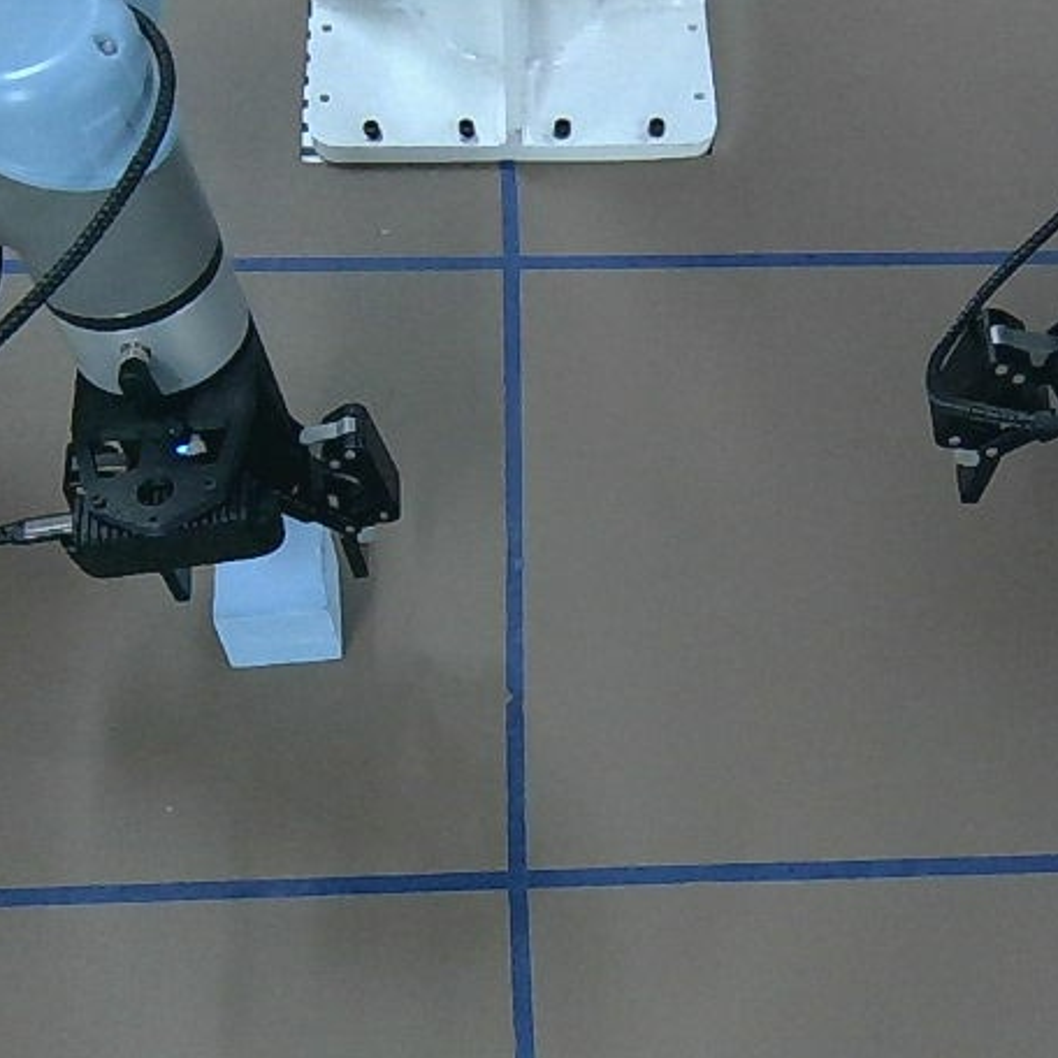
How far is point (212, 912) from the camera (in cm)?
81.8
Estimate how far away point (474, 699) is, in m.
0.877
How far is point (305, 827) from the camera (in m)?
0.844
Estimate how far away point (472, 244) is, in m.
1.007
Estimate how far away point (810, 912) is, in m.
0.835
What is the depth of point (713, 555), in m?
0.924
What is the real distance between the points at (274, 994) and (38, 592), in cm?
26.7
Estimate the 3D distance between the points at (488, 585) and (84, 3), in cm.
40.5
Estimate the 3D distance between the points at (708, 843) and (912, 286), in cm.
39.6
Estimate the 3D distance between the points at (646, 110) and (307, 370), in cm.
28.1
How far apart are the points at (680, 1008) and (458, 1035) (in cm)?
11.3
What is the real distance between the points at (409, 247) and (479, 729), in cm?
33.0
